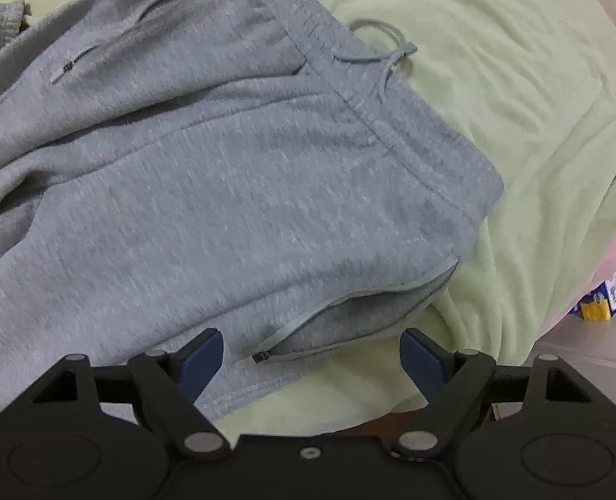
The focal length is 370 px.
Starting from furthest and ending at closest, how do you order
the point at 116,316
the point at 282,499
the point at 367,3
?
the point at 367,3 → the point at 116,316 → the point at 282,499

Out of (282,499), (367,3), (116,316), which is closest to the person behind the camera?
(282,499)

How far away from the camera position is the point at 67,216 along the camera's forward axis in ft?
0.68

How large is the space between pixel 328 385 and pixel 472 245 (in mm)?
153

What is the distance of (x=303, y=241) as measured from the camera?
0.23 meters

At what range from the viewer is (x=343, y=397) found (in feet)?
0.83

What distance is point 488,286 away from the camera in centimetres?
26.6

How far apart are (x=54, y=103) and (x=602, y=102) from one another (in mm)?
590

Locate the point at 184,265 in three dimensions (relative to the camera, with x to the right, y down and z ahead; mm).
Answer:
(-79, 10, 225)

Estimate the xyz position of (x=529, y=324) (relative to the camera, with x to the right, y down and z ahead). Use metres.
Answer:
(0.197, 0.067, 0.281)

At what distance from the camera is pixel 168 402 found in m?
0.07

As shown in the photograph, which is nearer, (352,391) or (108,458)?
(108,458)

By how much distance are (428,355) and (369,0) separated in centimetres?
35.0

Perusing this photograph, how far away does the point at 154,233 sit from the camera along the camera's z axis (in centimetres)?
22.5

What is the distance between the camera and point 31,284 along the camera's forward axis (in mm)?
200

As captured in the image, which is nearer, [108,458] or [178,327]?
[108,458]

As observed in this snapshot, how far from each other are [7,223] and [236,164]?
0.626 feet

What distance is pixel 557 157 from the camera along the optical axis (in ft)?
1.01

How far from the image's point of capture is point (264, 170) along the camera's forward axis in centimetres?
24.1

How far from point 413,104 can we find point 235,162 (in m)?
0.14

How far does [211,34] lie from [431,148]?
0.19 m

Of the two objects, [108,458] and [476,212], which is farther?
[476,212]

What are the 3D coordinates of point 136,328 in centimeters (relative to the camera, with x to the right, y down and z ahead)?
(-11.5, 5.3, 22.5)
